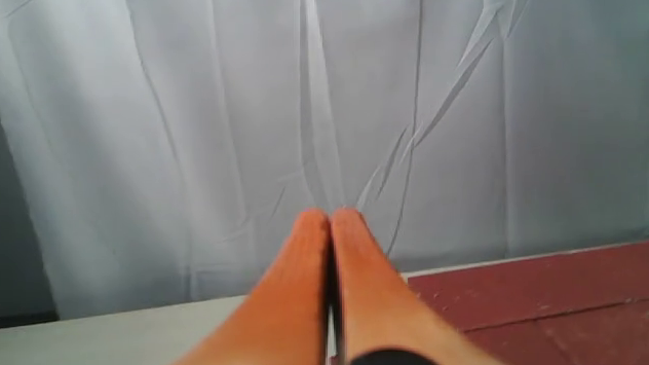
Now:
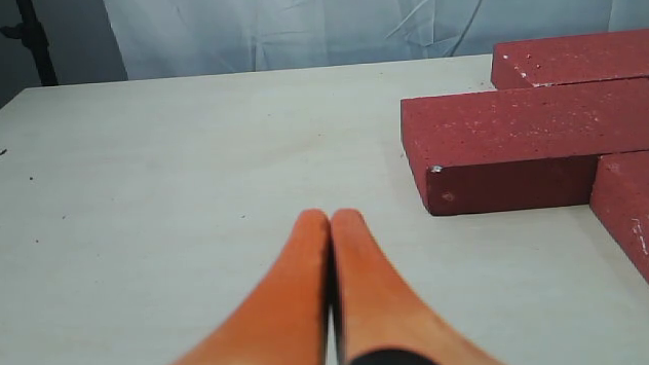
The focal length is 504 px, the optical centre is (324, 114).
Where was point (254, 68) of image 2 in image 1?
[188, 297]
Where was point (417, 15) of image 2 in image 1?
hidden
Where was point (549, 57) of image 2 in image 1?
[456, 300]
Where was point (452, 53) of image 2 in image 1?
hidden
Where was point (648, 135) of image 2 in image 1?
out of view
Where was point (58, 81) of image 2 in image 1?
out of view
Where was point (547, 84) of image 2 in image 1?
hidden
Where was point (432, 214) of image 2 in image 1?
out of view
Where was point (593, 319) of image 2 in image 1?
out of view
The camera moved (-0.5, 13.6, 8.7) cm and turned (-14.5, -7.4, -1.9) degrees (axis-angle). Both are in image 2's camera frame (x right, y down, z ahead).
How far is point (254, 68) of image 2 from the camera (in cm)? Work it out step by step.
In image 1: (188, 297)
Lens distortion: small
Without the rotation = (188, 297) rotated by (14.5, 7.4, 1.9) degrees = (258, 156)
Disparity in y = 156 − 68 = 88 px
Pixels from centre = 156 − 114 = 42 px
Depth = (focal length × move down − pixels from centre × move ahead) / disparity = (504 × 13.6 − 42 × 8.7) / 88 = (6854.4 − 365.4) / 88 = 6489 / 88 = 73.7 cm
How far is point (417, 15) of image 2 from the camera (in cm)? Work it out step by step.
In image 1: hidden, so can't triangulate
Depth ≈ 70.1 cm
